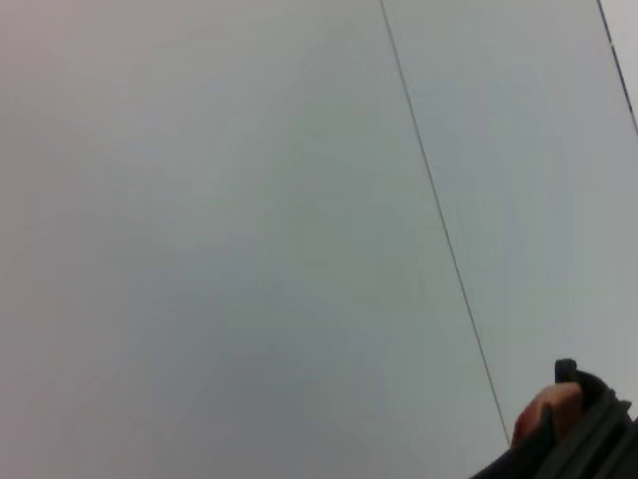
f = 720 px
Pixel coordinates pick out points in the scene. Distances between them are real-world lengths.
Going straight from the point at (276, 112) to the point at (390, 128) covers 11.0 cm.
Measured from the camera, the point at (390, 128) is 57.3 cm away.
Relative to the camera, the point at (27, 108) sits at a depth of 39.6 cm.
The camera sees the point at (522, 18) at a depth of 72.5 cm.
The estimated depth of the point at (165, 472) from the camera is 39.5 cm.
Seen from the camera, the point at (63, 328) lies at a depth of 38.1 cm.
